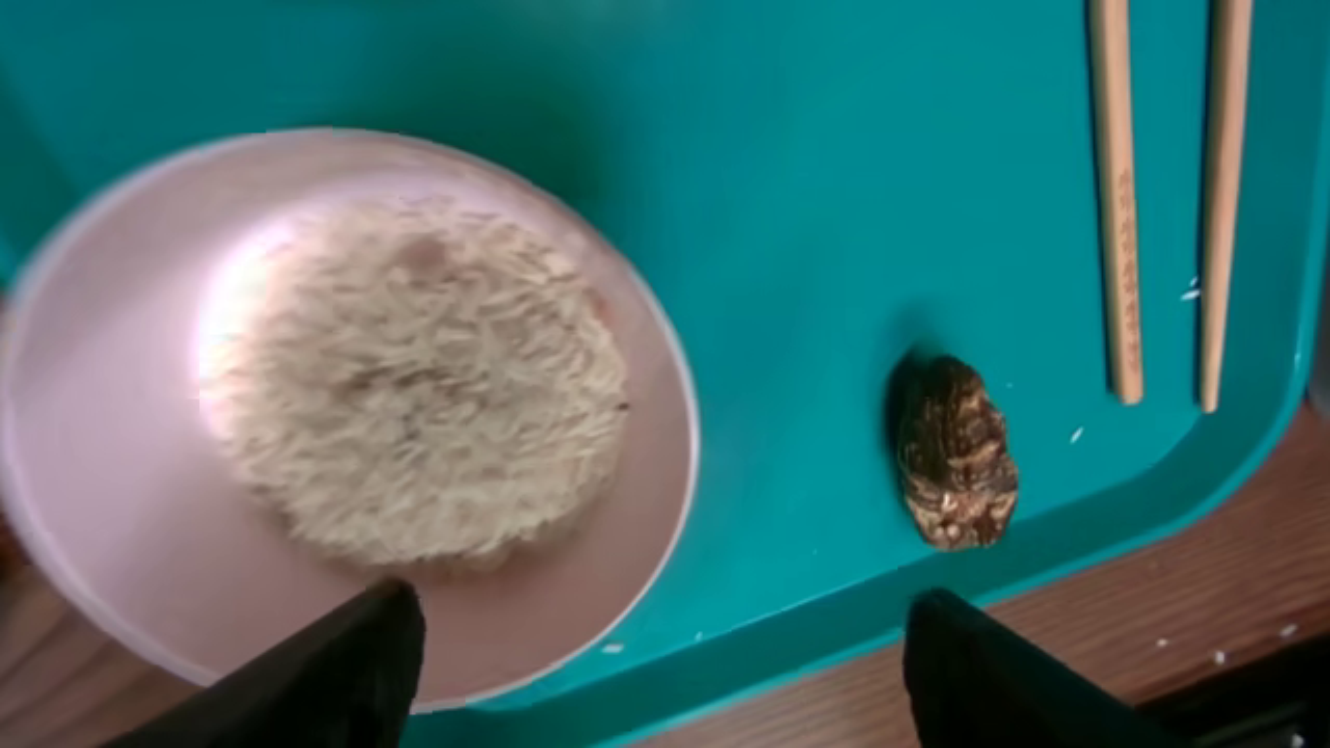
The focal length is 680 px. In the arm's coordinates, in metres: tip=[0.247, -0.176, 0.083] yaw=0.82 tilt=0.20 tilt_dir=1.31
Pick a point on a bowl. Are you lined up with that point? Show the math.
Bowl: at (154, 543)
Where the gripper would land: (611, 418)
Error right in the image ≈ -0.094 m
Error up in the image ≈ -0.015 m
Image right, in the arm's axes = (cos(yaw), sin(yaw)) = (cos(0.82), sin(0.82)) = (0.682, 0.731)
Image up, in the arm's axes = (-sin(yaw), cos(yaw)) = (-0.731, 0.682)
Move = error right × image right + error up × image up = -0.094 × (0.682, 0.731) + (-0.015) × (-0.731, 0.682) = (-0.053, -0.079) m
Target = tip + move = (0.247, -0.176) + (-0.053, -0.079) = (0.194, -0.255) m
Length of the move = √((-0.053)² + (-0.079)²) = 0.095 m
Lined up (within 0.02 m)? 0.095 ≥ 0.02, so no
